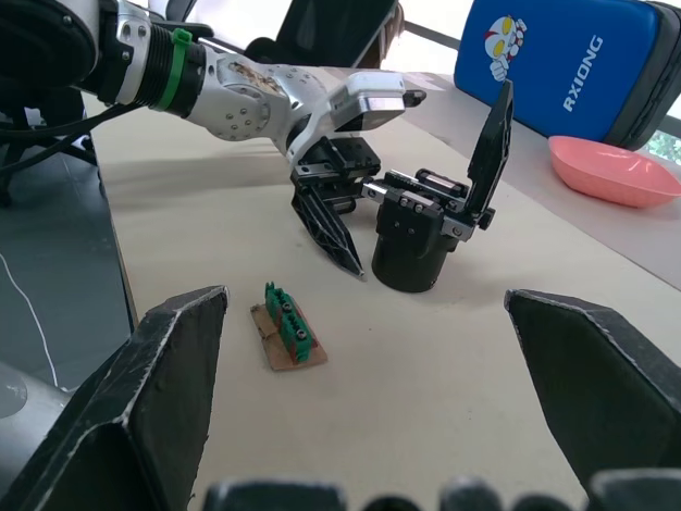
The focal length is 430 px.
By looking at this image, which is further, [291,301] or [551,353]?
[291,301]

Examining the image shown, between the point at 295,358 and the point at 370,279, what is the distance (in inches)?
3.68

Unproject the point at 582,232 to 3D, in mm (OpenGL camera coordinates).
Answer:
(234, 22, -403)

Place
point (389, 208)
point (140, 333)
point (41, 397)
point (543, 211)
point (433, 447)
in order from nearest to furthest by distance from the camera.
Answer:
point (140, 333) → point (433, 447) → point (389, 208) → point (41, 397) → point (543, 211)

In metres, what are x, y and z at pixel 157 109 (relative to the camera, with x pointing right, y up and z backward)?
(-0.133, 0.107, -0.312)

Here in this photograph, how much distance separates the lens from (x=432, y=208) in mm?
252

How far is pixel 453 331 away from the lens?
266 mm

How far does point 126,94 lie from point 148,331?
27.5 centimetres

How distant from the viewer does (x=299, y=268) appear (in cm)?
29.1

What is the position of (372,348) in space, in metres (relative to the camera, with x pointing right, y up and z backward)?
(0.019, -0.053, -0.244)

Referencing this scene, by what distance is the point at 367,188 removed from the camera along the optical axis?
0.940 ft

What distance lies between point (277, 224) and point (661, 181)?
0.450 m

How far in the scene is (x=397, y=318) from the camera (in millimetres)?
268

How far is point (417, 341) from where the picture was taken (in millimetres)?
253

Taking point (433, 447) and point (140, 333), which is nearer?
point (140, 333)

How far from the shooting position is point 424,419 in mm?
210

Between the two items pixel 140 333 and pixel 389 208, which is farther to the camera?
pixel 389 208

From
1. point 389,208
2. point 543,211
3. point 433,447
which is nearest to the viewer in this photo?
point 433,447

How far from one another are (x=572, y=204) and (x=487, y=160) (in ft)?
0.882

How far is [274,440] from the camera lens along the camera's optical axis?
19.0 cm

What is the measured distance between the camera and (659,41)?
497 millimetres

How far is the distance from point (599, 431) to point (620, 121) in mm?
614

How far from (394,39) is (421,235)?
117.2cm
